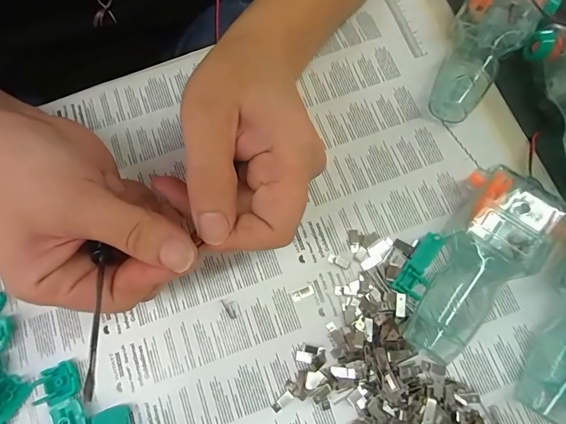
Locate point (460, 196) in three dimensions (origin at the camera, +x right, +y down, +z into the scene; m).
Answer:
(0.116, -0.010, 0.252)

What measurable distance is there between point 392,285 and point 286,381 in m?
0.086

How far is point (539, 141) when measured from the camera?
260 mm

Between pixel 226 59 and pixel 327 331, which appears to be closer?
pixel 226 59

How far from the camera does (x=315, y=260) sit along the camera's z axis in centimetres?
24.4

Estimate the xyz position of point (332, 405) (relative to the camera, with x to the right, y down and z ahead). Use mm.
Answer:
(29, 113, 221)

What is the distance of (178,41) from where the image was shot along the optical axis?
35.8 centimetres

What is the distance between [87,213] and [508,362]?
24.5 centimetres

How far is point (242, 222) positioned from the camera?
0.183 metres

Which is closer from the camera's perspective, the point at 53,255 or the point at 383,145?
the point at 53,255

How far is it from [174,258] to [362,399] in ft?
0.451

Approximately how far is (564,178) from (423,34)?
139mm

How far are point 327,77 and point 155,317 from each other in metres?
0.202

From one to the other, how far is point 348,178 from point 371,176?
0.016m

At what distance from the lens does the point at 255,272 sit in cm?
24.1

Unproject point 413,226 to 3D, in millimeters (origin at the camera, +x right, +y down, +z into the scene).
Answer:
(85, 10, 248)

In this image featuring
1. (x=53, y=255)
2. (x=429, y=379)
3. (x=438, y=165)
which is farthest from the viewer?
(x=438, y=165)

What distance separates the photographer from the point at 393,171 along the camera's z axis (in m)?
0.259

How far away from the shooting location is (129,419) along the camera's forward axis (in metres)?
0.218

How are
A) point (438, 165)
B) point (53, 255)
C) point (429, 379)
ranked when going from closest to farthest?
point (53, 255), point (429, 379), point (438, 165)

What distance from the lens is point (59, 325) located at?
234mm

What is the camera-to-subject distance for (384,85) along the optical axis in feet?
0.904

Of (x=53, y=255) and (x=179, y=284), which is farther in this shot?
(x=179, y=284)
